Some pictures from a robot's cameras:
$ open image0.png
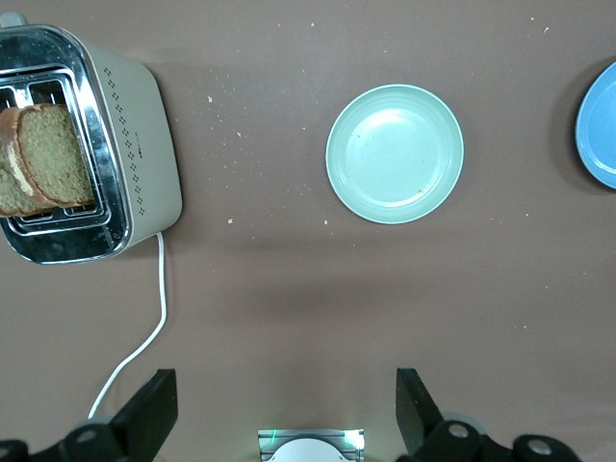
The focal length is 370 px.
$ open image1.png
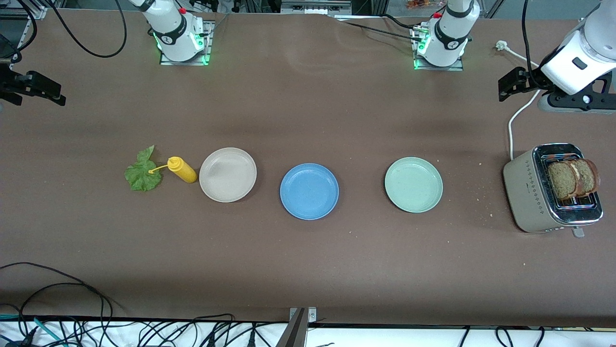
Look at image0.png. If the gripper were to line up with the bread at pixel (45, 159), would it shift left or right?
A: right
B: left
B
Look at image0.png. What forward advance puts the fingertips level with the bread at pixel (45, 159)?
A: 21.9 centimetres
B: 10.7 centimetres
A
